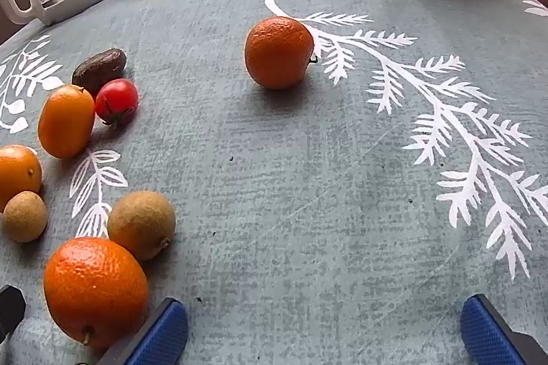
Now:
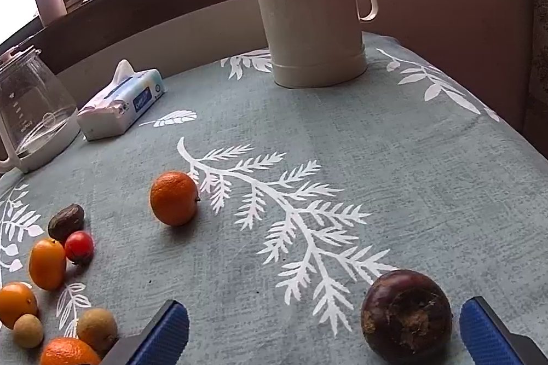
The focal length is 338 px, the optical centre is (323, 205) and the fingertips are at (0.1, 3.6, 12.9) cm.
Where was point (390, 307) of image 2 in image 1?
out of view
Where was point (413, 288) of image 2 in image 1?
out of view
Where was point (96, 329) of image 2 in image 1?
[146, 225]
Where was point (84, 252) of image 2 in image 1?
[125, 107]
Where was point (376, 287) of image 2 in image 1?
out of view
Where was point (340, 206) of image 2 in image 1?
[497, 117]
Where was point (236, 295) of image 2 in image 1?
[380, 200]
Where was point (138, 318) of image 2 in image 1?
[210, 213]
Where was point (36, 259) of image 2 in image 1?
[50, 113]
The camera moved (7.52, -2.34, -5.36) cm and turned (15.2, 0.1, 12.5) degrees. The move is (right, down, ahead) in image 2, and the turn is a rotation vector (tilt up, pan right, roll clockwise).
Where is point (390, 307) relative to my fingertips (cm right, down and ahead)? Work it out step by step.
In image 1: out of view, so can't triangulate
Depth: about 13.6 cm
Right of the camera: about 2.8 cm
Down from the camera: about 4.3 cm
Offset = (right, down, depth) - fingertips = (2.8, 4.3, 13.6) - (0.1, 3.6, 12.9) = (2.7, 0.7, 0.7) cm
Between the fingers? maybe
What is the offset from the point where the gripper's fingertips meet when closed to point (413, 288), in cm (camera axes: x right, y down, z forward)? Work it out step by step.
In image 1: out of view, so can't triangulate
Depth: about 14.0 cm
Right of the camera: about 3.9 cm
Down from the camera: about 3.6 cm
Offset = (right, down, depth) - fingertips = (3.9, 3.6, 14.0) - (0.1, 3.6, 12.9) = (3.8, 0.0, 1.1) cm
Between the fingers? maybe
